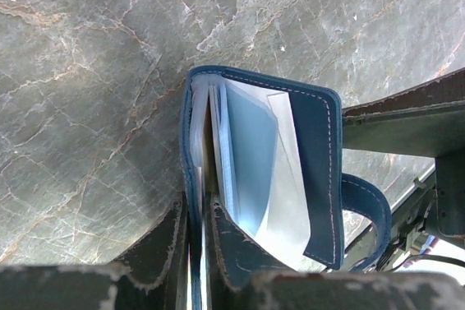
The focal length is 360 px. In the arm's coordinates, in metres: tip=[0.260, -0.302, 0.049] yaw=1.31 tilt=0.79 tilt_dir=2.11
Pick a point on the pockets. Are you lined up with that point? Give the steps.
Pockets: at (254, 162)
Where the gripper would land if it went straight down: (150, 168)
Gap right in the picture ~ 0.023 m
Gap up in the picture ~ 0.013 m
Picture right, in the arm's axes = (cos(yaw), sin(yaw)) = (cos(1.31), sin(1.31)) = (0.258, 0.966)
Picture up, in the arm's axes = (-sin(yaw), cos(yaw)) = (-0.966, 0.258)
Move = gap right * picture right + gap up * picture up = 0.023 * (0.258, 0.966) + 0.013 * (-0.966, 0.258) = (-0.007, 0.026) m
Target = tip + move = (0.260, -0.302) + (-0.007, 0.026) = (0.253, -0.276) m
Distance to move = sqrt((-0.007)**2 + 0.026**2) = 0.027 m
Lined up (within 0.02 m)? 0.027 >= 0.02, so no
